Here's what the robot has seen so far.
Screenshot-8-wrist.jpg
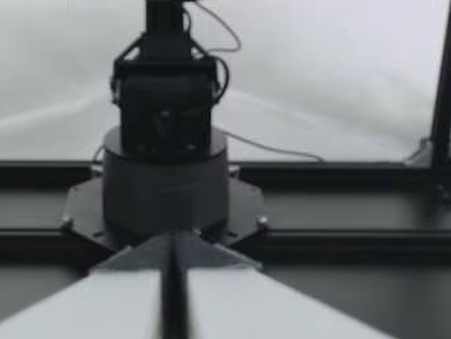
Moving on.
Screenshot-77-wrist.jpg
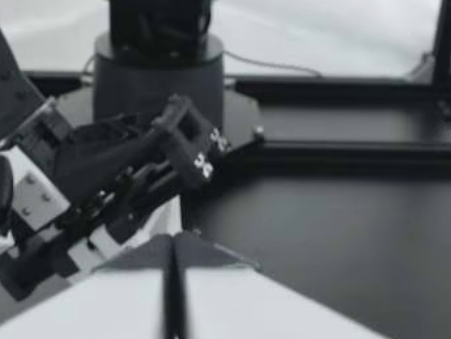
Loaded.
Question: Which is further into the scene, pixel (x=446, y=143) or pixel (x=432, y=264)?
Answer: Pixel (x=446, y=143).

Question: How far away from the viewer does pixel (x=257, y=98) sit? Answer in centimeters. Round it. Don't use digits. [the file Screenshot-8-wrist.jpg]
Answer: One hundred four centimetres.

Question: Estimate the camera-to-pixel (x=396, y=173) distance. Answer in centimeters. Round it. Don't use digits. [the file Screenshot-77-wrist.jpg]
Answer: Seventy-seven centimetres.

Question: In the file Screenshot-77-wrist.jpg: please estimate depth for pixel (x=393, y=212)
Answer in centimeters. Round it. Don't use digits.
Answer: Seventy-one centimetres.

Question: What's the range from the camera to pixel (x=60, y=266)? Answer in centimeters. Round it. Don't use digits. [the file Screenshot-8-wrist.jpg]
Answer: Seventy-seven centimetres.

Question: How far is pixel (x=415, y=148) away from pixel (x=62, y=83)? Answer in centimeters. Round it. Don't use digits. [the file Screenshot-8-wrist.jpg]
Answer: Forty-four centimetres.

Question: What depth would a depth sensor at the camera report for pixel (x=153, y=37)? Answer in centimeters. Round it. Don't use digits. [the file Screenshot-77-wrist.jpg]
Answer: Seventy-one centimetres.

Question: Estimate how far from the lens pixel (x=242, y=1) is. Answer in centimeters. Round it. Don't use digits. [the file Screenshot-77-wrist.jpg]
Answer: One hundred three centimetres.

